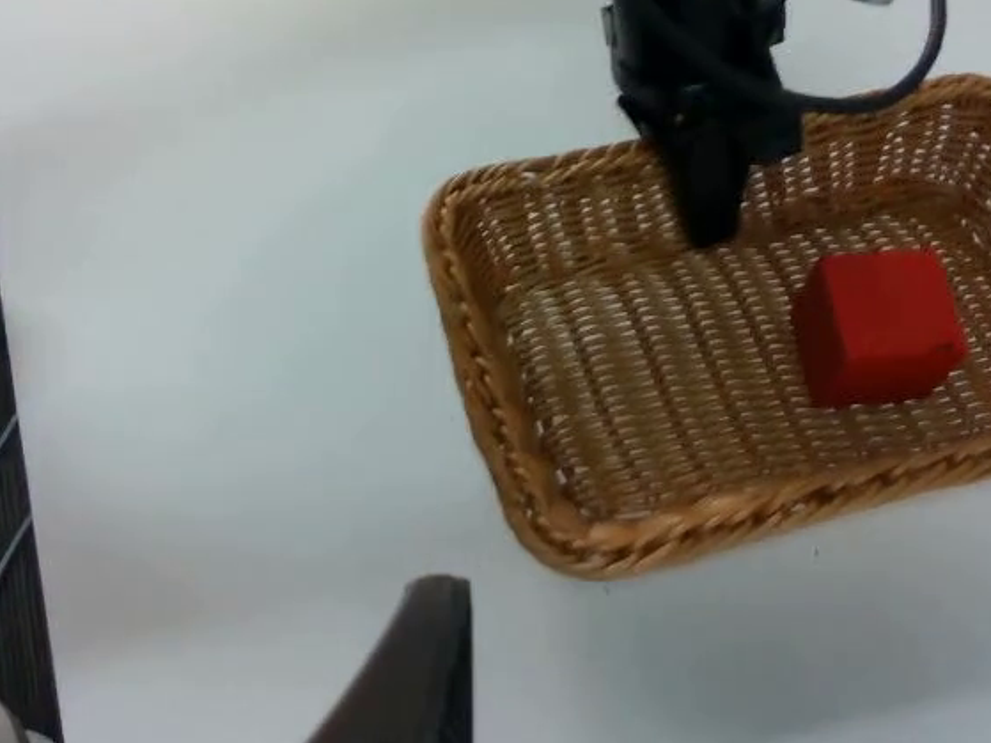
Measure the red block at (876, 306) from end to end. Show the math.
Actual size ≈ 7.2 cm
Endpoints: (872, 251), (885, 402)
Size in pixels = √((885 - 872)² + (402 - 251)²) = 152 px
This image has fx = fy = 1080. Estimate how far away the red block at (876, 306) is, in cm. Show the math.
Distance from the camera = focal length × actual size / size in pixels = 1080 × 7.2 / 152 = 51.2 cm
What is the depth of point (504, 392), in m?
0.46
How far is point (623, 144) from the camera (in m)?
0.51
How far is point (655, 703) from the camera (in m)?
0.47
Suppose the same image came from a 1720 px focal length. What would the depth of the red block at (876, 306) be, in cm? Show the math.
Distance from the camera = focal length × actual size / size in pixels = 1720 × 7.2 / 152 = 81.5 cm
